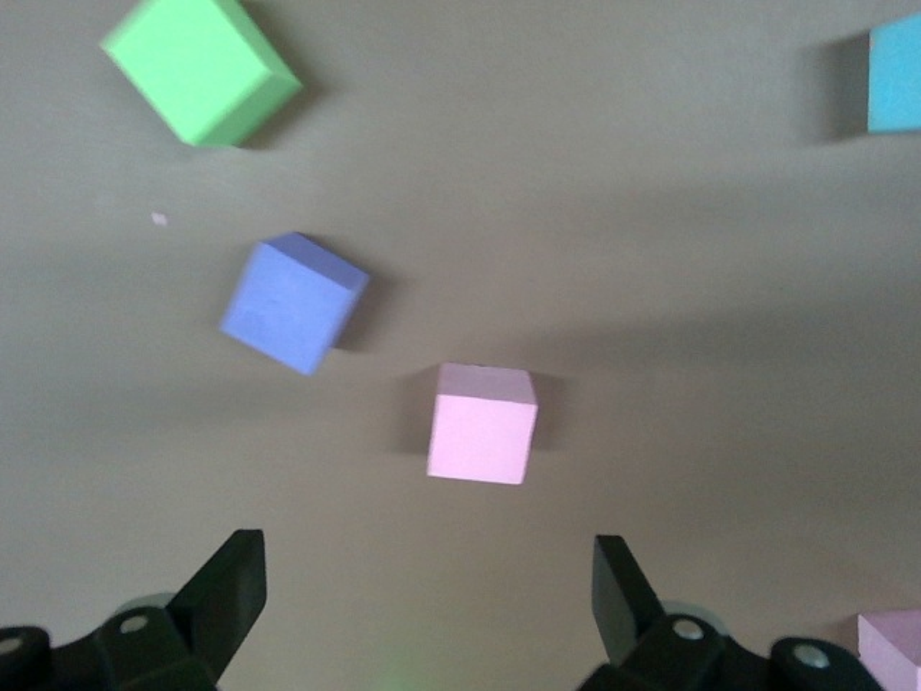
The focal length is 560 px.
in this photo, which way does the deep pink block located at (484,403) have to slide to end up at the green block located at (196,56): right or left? left
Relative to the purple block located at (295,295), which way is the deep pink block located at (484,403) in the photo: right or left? right
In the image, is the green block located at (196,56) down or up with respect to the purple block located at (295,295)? up
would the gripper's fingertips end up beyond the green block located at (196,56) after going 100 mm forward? nope
